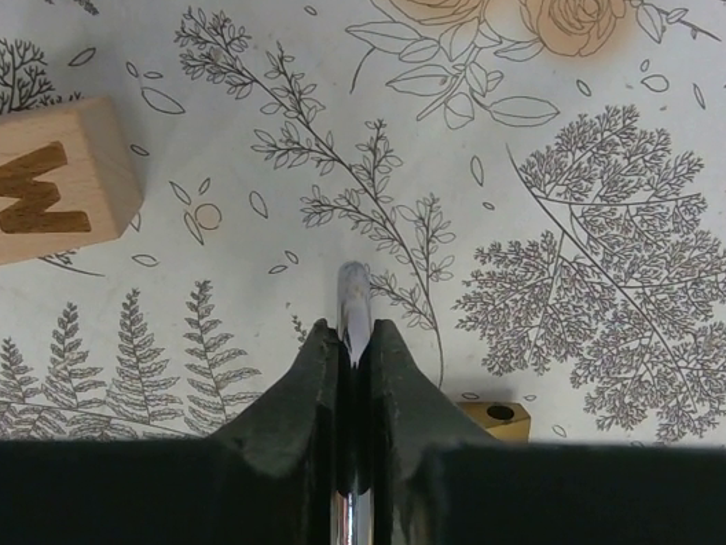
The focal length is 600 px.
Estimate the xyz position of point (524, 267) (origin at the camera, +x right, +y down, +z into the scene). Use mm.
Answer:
(50, -2, 184)

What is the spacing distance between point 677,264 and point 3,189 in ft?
0.62

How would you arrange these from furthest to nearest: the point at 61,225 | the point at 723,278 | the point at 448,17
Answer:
the point at 723,278, the point at 448,17, the point at 61,225

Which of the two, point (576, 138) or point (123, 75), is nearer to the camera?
point (123, 75)

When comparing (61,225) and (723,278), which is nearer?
(61,225)

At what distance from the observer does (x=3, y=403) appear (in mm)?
172

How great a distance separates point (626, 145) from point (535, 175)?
0.03 m

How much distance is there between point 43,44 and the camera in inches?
5.54

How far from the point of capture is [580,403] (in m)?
0.21

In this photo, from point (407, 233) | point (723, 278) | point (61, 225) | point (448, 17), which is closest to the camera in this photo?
point (61, 225)

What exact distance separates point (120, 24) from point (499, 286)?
0.13 meters

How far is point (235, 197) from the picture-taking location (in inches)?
6.36

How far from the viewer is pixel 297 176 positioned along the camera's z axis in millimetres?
162

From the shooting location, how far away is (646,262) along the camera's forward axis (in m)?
0.19

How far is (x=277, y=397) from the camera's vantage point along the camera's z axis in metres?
0.09

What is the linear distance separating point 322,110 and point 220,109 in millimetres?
26

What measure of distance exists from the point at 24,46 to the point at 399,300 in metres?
0.12

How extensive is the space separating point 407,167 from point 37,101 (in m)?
0.10

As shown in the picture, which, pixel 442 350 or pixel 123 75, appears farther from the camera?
pixel 442 350

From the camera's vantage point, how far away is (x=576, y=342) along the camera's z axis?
0.20 metres

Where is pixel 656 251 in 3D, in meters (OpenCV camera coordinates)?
(0.093, -0.007, 0.189)

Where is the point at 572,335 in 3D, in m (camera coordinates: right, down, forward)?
(0.069, 0.020, 0.196)

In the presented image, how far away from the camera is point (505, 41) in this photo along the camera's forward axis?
0.518ft
